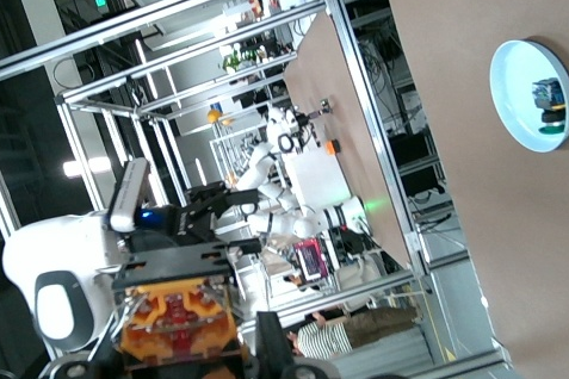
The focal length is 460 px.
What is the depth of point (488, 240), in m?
1.076
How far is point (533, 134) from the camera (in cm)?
75.5
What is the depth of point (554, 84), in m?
0.656
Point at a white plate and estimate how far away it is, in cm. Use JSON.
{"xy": [521, 63], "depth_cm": 72.2}
